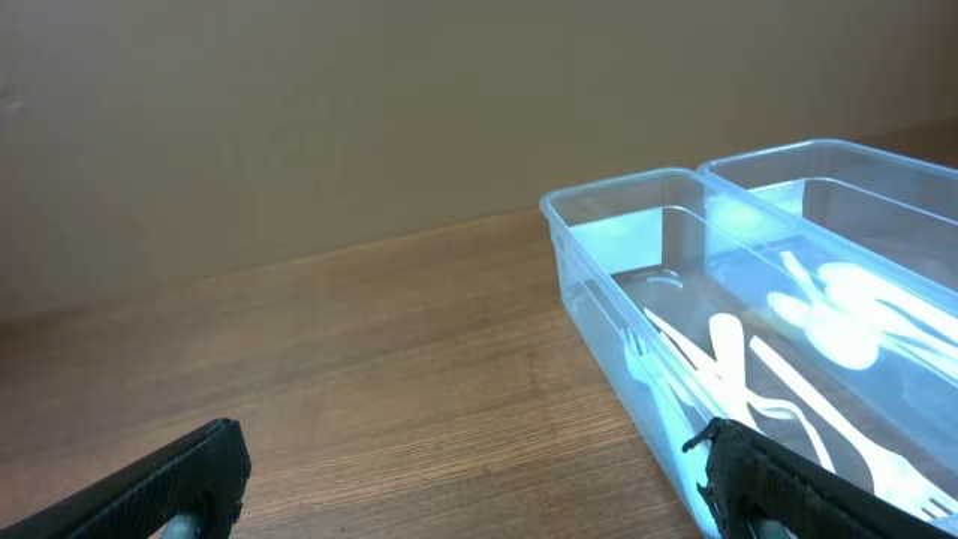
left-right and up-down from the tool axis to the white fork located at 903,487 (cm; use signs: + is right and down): 22, 14
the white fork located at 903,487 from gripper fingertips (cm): 28
